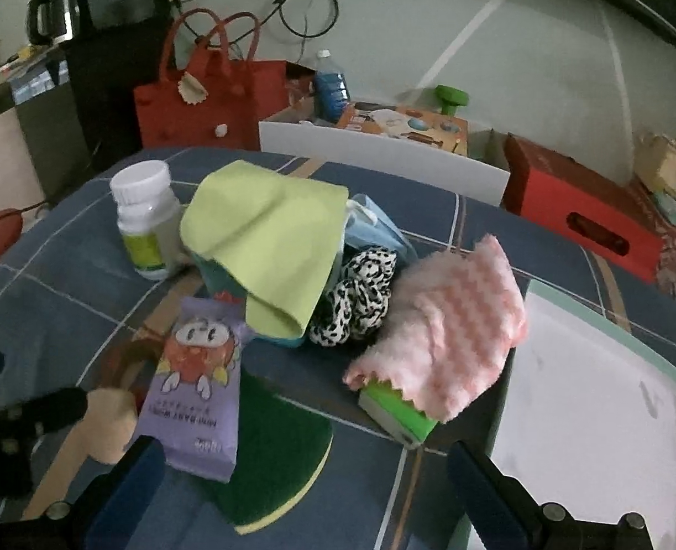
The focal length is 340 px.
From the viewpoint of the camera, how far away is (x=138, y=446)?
0.079 metres

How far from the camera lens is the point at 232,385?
5.77 inches

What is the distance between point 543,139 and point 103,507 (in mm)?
874

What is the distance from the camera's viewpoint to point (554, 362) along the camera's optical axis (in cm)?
23.5

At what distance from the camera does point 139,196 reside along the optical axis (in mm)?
227

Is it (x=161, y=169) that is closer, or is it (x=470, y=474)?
(x=470, y=474)

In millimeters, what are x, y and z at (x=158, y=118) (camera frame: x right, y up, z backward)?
(-342, 334, -565)

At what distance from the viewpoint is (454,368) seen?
0.599 feet

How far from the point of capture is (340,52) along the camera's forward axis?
670 millimetres

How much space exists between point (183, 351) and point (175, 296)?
0.403 ft

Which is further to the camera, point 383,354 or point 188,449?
point 383,354

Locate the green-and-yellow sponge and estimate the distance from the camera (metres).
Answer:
(281, 469), 0.141 metres

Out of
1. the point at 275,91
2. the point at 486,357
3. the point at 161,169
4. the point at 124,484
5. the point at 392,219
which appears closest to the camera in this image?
the point at 124,484

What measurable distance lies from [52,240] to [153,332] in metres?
0.244

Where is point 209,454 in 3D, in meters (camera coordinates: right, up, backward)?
(-0.057, -0.078, -0.128)

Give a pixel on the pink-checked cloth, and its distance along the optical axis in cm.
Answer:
[452, 331], 20.7 cm

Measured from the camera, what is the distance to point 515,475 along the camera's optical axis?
0.166 meters

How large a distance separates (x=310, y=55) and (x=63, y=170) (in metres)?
0.716

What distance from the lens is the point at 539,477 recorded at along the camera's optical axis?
16.4 cm
